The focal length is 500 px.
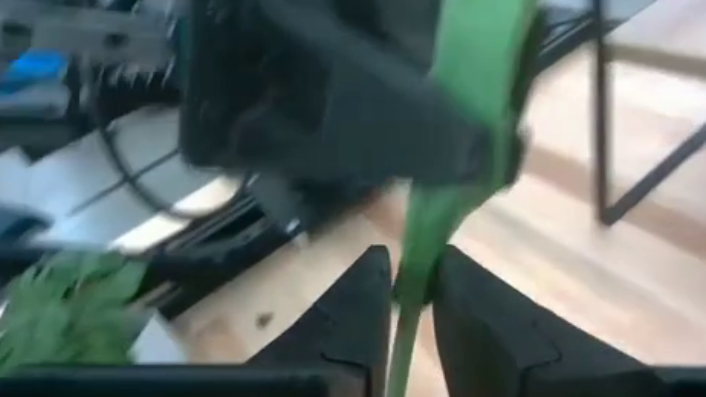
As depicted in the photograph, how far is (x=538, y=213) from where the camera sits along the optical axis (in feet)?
1.311

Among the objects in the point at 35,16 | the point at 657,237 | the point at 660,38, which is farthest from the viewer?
the point at 657,237

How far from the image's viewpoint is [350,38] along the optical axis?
102 millimetres

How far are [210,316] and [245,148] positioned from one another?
1.114 feet

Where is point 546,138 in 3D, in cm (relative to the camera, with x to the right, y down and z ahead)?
(18.4, -5.7, 46.5)

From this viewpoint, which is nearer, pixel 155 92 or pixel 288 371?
pixel 288 371

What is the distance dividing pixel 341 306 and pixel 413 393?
0.889 feet

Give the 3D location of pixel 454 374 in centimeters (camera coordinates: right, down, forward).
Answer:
(1.7, 3.0, 8.5)

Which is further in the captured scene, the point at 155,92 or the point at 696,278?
the point at 696,278

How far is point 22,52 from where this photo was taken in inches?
4.47

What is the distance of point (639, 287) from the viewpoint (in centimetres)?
32.1

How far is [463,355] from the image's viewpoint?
7.9 cm

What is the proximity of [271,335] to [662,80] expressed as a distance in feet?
1.428

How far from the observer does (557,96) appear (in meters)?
0.508

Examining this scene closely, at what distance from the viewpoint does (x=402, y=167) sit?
0.096 metres

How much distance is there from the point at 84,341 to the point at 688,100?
0.512m

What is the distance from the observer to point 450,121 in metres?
0.087

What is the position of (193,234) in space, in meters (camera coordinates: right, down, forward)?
(-0.164, 0.037, 0.514)

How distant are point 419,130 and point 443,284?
28mm

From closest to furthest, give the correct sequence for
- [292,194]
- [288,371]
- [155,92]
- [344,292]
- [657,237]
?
1. [288,371]
2. [344,292]
3. [155,92]
4. [657,237]
5. [292,194]

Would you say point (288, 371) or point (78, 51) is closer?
point (288, 371)

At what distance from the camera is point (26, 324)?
28.6cm

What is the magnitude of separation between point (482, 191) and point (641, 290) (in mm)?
284
